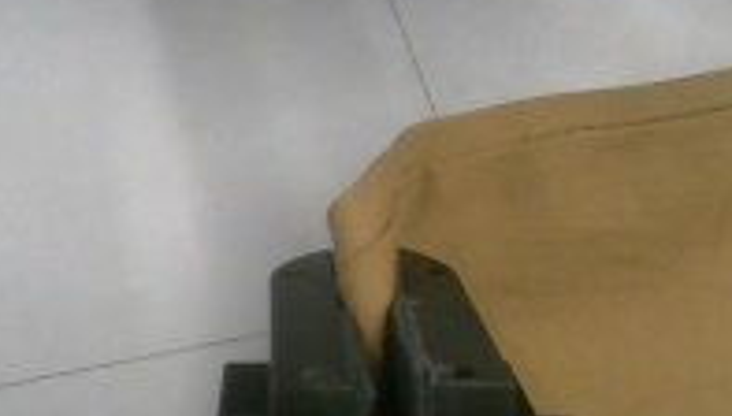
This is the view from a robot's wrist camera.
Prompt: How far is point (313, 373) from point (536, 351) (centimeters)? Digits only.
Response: 4.1

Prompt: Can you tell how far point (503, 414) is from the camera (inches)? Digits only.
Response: 2.9

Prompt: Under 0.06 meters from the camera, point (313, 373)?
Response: nope

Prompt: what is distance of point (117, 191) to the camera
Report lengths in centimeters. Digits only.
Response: 13.4

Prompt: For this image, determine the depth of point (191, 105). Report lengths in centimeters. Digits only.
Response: 14.4

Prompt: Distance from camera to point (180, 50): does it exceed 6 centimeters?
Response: yep

